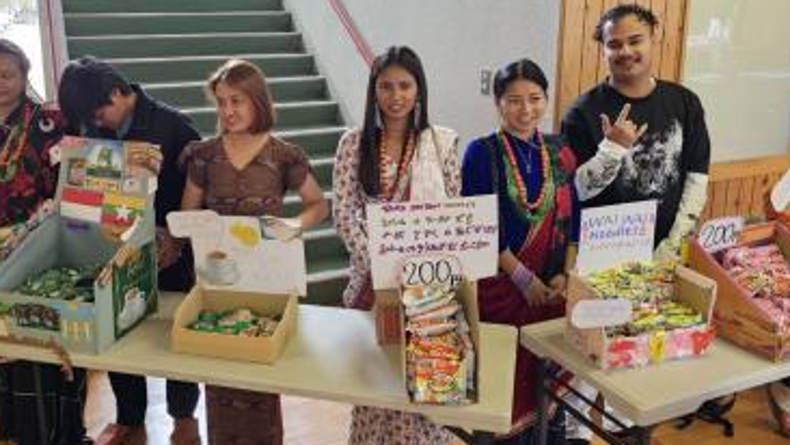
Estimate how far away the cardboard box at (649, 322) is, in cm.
167.4
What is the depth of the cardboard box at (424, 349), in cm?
163.5
